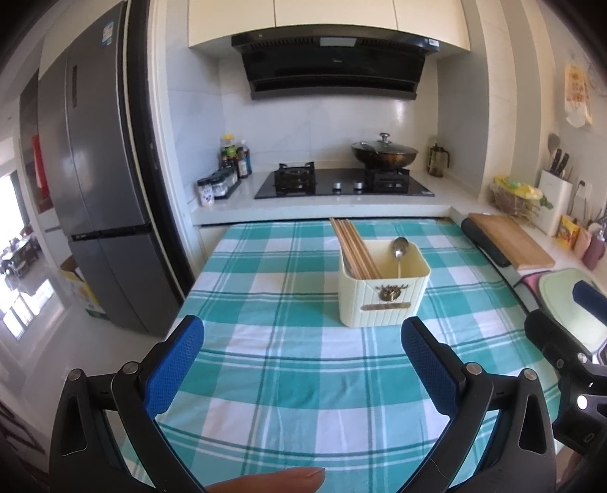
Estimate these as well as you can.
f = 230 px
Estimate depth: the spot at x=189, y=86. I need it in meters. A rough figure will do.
0.72
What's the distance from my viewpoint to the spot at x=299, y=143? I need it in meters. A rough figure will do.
1.23
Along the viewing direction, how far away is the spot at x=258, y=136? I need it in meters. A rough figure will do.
1.20
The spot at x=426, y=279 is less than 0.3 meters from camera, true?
No
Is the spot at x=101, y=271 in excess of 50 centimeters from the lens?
Yes
